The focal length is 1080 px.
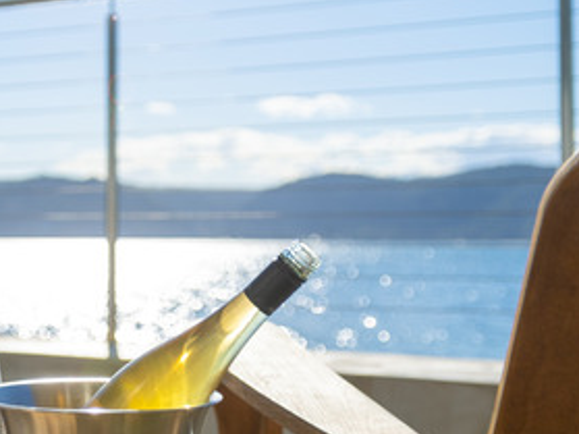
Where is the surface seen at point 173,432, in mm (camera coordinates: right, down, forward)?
(-80, 151, 749)

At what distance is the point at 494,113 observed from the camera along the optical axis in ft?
9.83

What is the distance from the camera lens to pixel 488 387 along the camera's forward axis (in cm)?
238

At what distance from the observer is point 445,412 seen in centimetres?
242

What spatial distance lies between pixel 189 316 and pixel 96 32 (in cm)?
2496

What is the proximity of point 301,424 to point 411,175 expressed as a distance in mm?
3388

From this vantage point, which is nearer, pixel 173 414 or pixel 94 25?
pixel 173 414

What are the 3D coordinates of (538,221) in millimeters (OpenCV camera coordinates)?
(159, 4, 747)

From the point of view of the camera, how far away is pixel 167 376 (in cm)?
96

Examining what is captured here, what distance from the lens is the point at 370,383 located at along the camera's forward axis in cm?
247

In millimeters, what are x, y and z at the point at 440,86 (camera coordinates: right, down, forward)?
(376, -330, 2908)

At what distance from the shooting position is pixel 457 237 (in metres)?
4.12

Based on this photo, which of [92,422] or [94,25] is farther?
[94,25]

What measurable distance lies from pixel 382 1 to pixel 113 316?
108 cm

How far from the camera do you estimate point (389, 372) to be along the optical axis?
8.17 ft

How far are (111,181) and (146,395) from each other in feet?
6.35

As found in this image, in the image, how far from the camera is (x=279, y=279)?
33.3 inches

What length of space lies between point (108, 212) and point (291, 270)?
6.73 feet

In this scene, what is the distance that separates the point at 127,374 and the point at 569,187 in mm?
395

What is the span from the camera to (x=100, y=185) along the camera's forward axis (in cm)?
307
